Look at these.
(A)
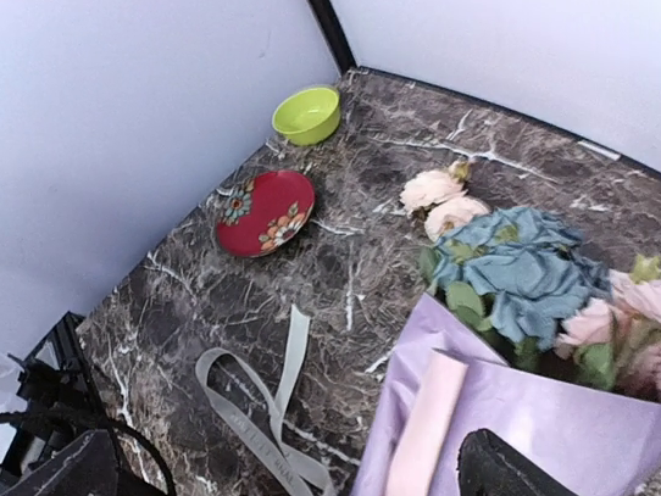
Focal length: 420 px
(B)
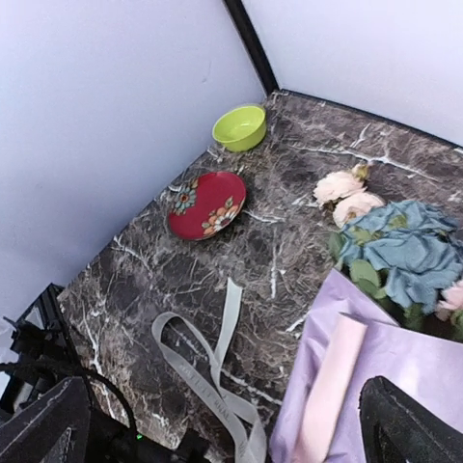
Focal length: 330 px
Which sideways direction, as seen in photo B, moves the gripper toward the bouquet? right
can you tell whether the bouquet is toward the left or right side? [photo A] right
